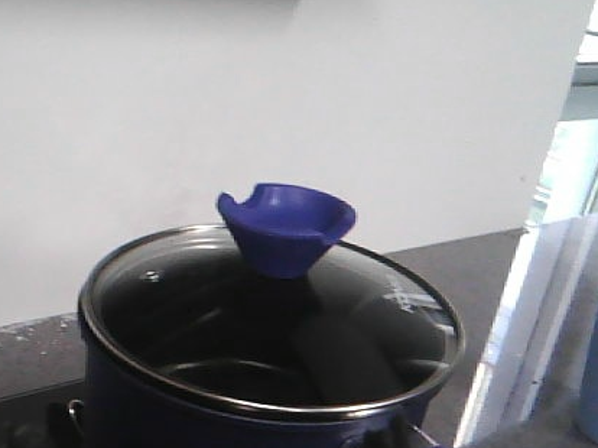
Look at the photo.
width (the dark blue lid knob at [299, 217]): 4.9 cm
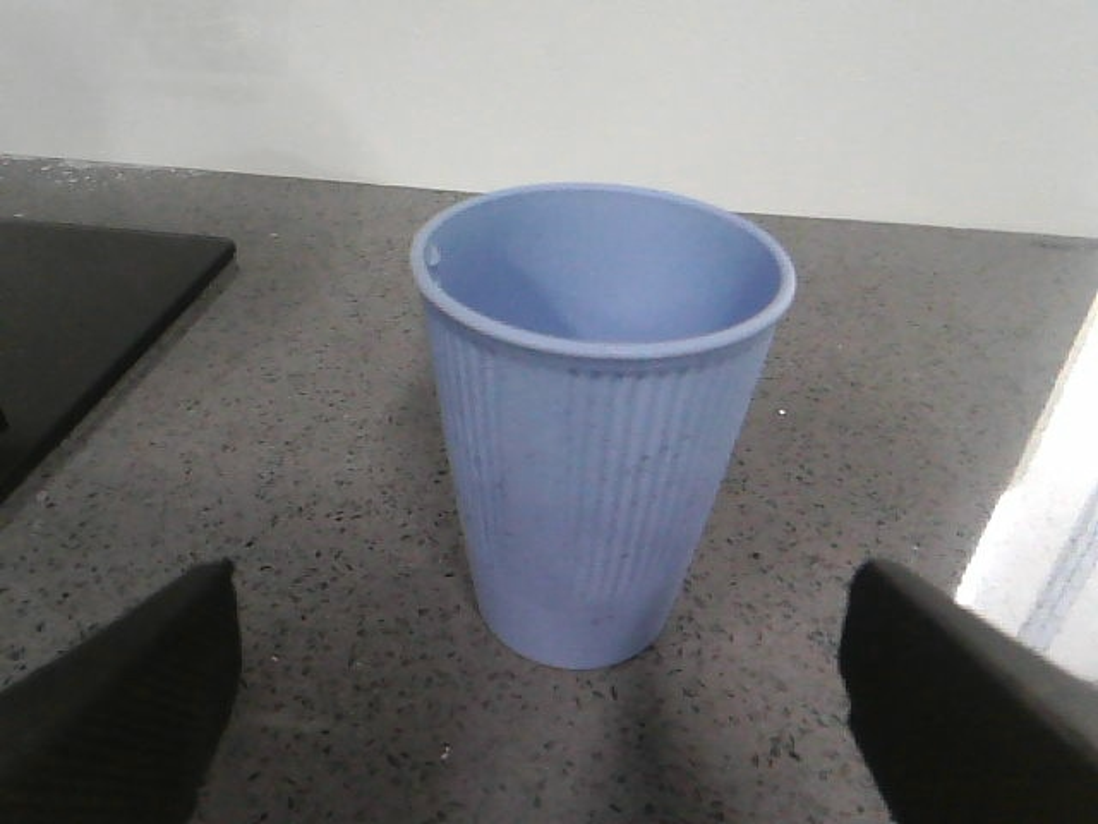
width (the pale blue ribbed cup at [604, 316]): 6.6 cm
